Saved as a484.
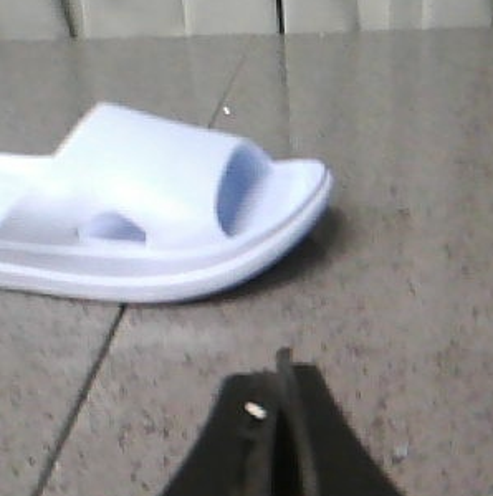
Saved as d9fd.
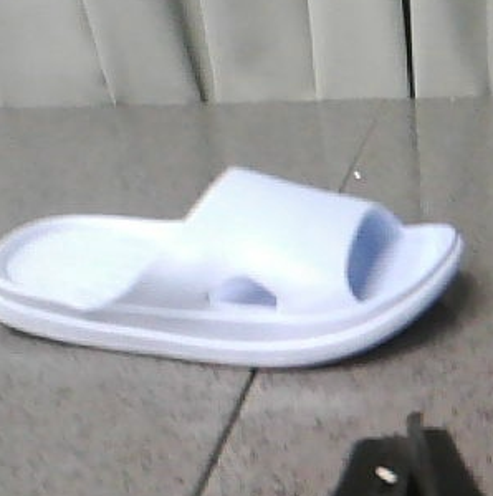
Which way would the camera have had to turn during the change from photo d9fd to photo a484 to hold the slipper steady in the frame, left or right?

left

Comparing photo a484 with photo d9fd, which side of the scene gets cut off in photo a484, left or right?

left

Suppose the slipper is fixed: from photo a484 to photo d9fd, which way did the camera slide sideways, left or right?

left

